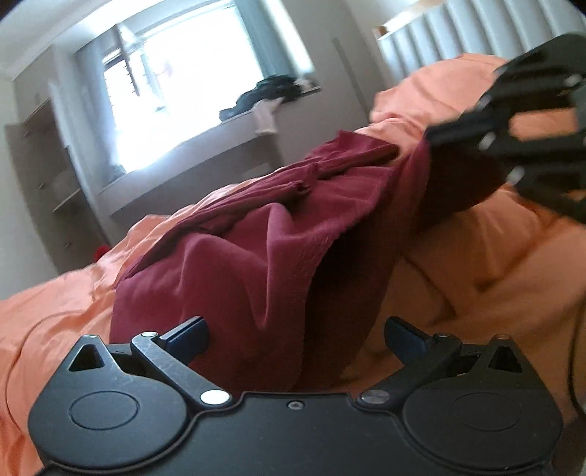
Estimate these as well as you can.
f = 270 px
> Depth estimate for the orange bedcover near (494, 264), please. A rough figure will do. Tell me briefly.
0.2 meters, roughly.
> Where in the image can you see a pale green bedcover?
I can't answer that: there isn't a pale green bedcover in the photo.
